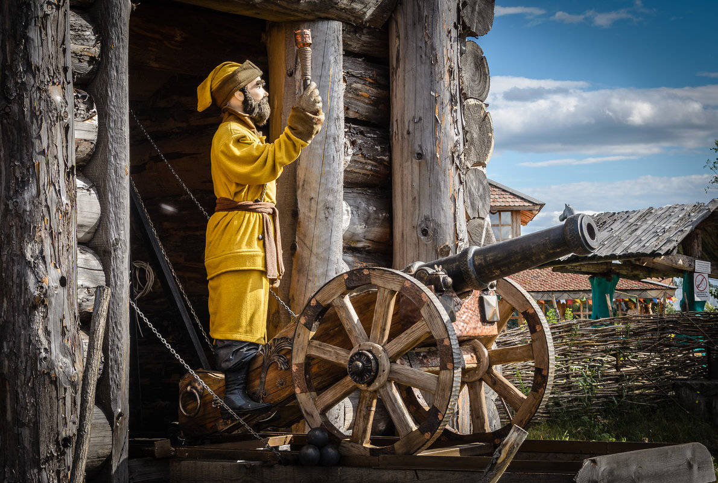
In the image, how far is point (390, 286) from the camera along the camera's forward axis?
10.9ft

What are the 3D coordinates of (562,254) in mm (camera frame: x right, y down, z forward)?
(913, 57, 3289)

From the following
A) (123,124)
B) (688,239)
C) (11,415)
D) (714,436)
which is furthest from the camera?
(688,239)

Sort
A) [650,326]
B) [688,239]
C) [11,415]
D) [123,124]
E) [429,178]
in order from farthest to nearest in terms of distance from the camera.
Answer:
[688,239]
[650,326]
[429,178]
[123,124]
[11,415]

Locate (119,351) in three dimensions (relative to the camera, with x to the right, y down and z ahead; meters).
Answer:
(-1.18, 0.55, 3.61)

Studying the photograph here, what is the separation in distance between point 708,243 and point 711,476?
35.2ft

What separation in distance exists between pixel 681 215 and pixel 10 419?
10.8m

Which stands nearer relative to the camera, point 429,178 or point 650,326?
point 429,178

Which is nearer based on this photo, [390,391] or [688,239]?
[390,391]

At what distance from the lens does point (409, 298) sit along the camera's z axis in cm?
326

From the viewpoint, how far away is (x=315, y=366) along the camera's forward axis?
3.79m

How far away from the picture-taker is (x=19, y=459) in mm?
3135

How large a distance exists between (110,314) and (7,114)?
104cm

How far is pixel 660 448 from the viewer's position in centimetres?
309

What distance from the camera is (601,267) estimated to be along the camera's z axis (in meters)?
12.9

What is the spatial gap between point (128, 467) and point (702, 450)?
2735mm

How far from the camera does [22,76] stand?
10.6ft

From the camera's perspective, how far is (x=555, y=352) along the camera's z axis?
7949 mm

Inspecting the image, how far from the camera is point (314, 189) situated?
459 centimetres

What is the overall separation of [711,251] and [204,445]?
38.3 ft

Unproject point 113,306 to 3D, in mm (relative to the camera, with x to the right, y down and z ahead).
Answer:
(-1215, 322, 3615)

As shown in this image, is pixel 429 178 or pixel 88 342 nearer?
pixel 88 342

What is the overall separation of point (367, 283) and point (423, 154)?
171 cm
